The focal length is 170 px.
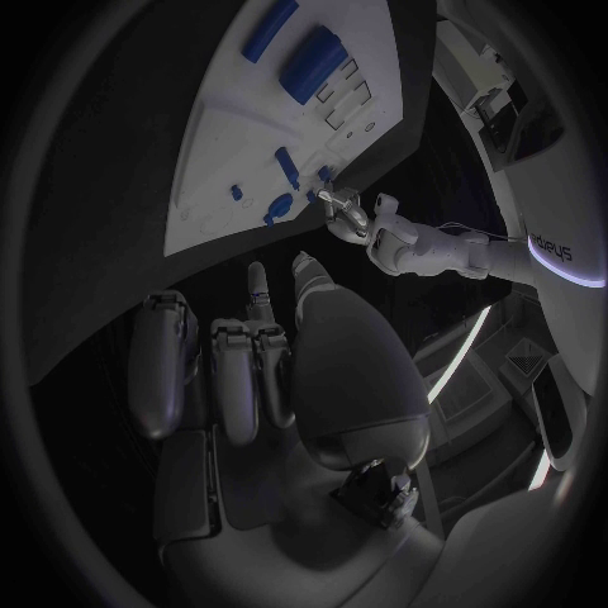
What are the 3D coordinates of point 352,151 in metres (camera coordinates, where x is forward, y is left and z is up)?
(0.275, -0.105, 0.235)

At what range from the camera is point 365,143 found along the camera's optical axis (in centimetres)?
26.6

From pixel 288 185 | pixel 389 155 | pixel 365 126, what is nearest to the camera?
pixel 365 126

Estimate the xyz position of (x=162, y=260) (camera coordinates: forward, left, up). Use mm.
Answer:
(225, 222, 55)

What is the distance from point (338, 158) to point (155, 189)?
29.7cm

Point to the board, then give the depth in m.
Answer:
(228,141), 0.117 m

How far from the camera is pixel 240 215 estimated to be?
0.276 m

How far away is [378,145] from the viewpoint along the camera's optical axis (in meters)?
0.307

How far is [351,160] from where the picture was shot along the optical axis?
314mm

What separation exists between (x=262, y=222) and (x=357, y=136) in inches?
9.48

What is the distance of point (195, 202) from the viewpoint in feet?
0.537

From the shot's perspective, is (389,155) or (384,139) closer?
(384,139)

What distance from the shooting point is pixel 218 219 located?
0.775 feet

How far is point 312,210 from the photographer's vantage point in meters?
0.525

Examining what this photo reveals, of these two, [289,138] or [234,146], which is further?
[289,138]

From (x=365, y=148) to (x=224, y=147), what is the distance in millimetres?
303

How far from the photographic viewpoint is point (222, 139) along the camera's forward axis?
4.41 inches

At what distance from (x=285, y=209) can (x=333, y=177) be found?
0.441 ft
